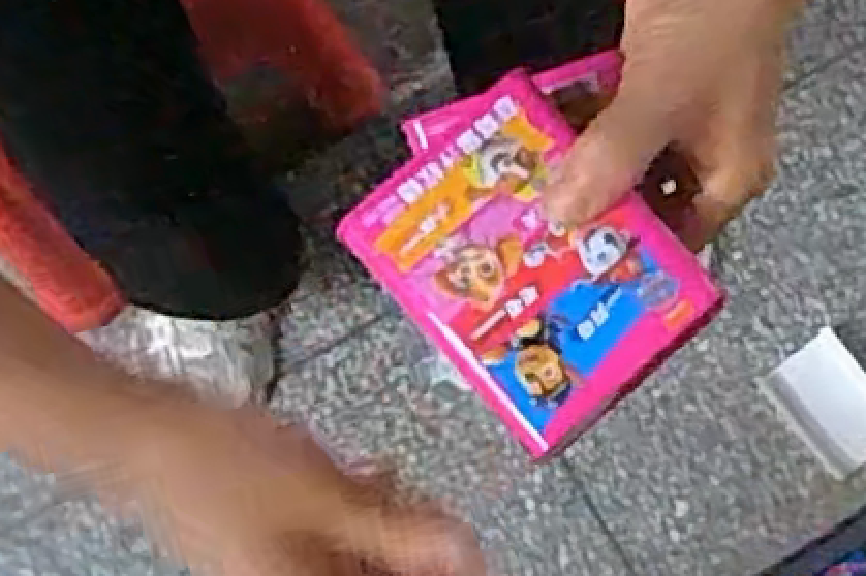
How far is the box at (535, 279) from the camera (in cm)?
37.1
